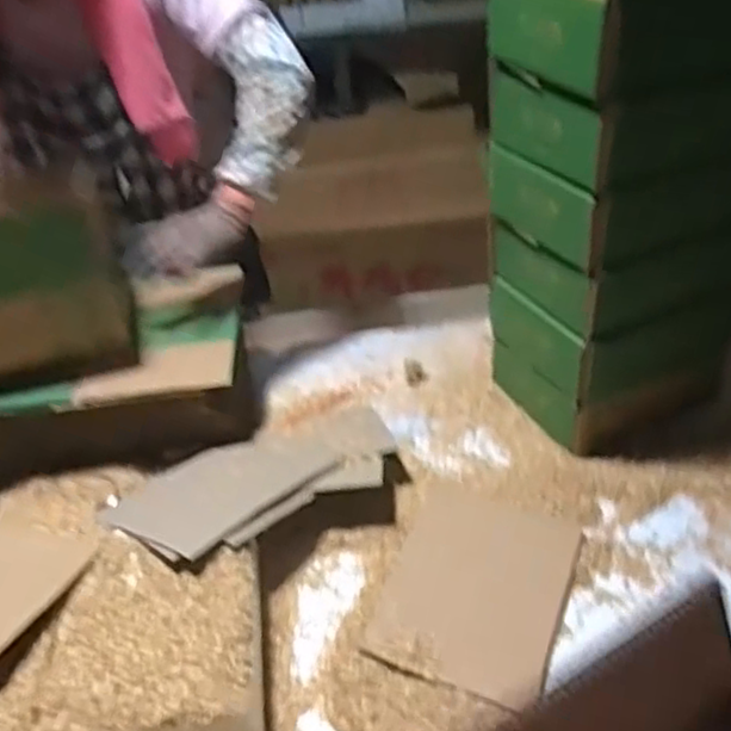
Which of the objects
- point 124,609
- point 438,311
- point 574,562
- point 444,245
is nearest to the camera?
point 124,609

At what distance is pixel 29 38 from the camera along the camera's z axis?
1.136m

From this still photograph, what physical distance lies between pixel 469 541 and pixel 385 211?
1.280m

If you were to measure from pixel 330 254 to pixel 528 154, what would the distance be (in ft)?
3.963

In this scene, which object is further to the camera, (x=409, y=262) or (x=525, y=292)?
(x=409, y=262)

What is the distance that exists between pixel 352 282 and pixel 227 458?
113.4 cm

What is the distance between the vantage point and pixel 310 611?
0.886m

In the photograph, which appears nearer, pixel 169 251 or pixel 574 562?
pixel 574 562

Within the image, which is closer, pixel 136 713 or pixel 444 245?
pixel 136 713

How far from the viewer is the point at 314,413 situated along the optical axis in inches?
45.21

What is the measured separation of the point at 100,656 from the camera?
0.767m

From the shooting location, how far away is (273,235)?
2049mm

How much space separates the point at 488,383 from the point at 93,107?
0.682 metres

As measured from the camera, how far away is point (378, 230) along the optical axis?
2.079 m

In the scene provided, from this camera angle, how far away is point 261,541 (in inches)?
36.97

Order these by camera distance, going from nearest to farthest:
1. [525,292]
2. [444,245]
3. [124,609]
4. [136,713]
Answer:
[136,713] → [124,609] → [525,292] → [444,245]

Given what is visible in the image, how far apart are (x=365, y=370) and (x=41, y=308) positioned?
1.527 feet

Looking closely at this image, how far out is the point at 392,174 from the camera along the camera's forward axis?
2042mm

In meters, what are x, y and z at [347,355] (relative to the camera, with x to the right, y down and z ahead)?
(-0.027, -0.015, 1.277)

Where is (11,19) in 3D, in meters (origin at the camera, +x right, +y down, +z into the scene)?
(-0.479, -0.469, 1.124)

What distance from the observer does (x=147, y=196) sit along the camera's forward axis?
1228 millimetres

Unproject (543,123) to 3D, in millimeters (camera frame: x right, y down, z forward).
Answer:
(194, -264, 876)

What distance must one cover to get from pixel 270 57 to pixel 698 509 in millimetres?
815
